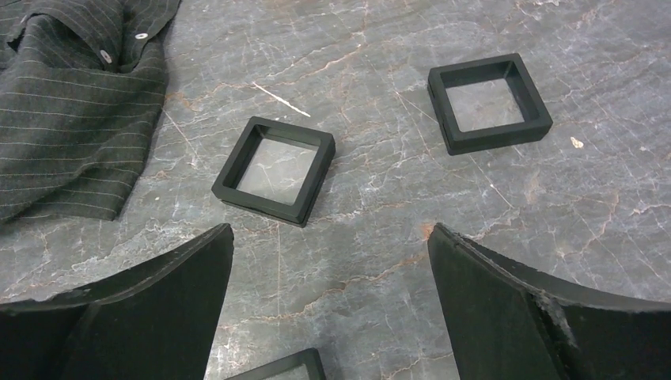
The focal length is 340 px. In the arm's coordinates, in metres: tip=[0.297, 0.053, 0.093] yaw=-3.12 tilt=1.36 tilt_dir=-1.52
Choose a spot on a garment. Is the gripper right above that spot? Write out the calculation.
Garment: at (85, 73)
Spot straight below the gripper: (349, 274)
Offset right in the image ≈ -0.187 m
Offset up in the image ≈ 0.139 m
Image right, in the arm's axes = (cos(yaw), sin(yaw)) = (cos(-3.12), sin(-3.12)) = (-1.000, -0.022)
Image up, in the arm's axes = (-sin(yaw), cos(yaw)) = (0.022, -1.000)
Move = offset right × image right + offset up × image up = -0.187 × (-1.000, -0.022) + 0.139 × (0.022, -1.000) = (0.190, -0.135) m
Goal = tip + move = (0.297, 0.053) + (0.190, -0.135) = (0.487, -0.082) m
Length of the move = √(0.190² + (-0.135)²) = 0.233 m
Lined up (within 0.02 m)? 0.233 ≥ 0.02, so no
